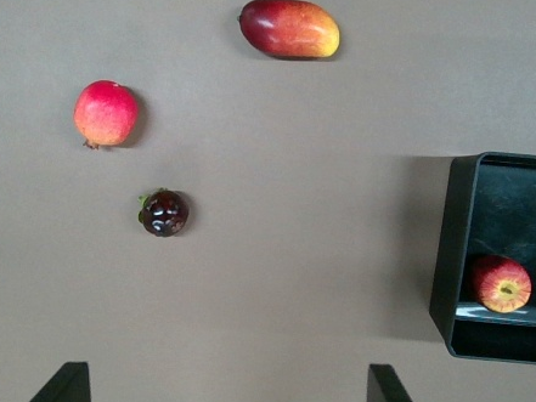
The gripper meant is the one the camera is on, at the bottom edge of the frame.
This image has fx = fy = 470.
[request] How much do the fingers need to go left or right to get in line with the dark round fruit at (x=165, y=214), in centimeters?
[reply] Best guess: 10.6 cm left.
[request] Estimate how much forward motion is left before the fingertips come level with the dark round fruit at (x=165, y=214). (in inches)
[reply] The dark round fruit at (x=165, y=214) is 17.0 in ahead.
